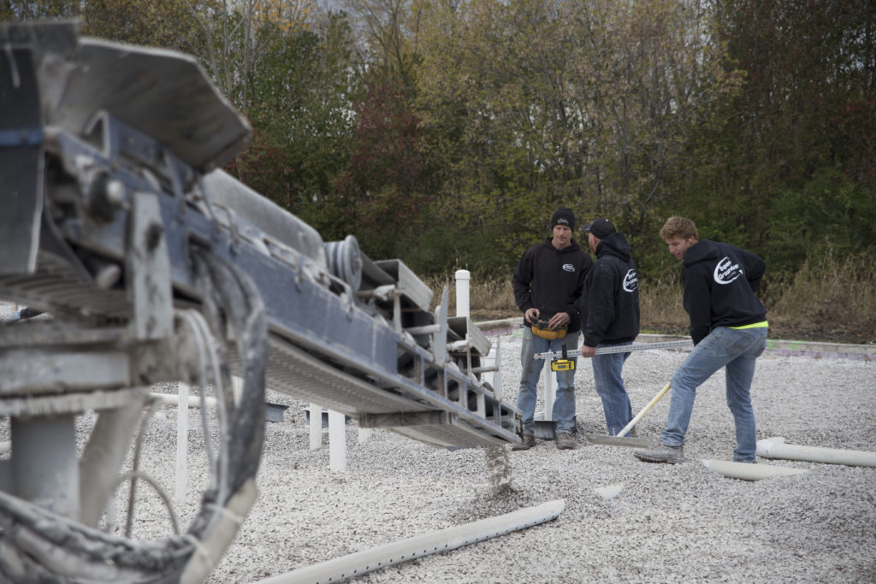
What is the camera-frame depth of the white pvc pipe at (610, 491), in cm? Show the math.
Edges: (594, 493), (624, 487)
True span parallel to the image plane ≈ 19.7 cm
Apparent span = √((624 − 594)² + (493 − 487)²) = 31 px
Focal length ≈ 820 px
Depth = focal length × true span / apparent span = 820 × 19.7 / 31 = 521.1 cm
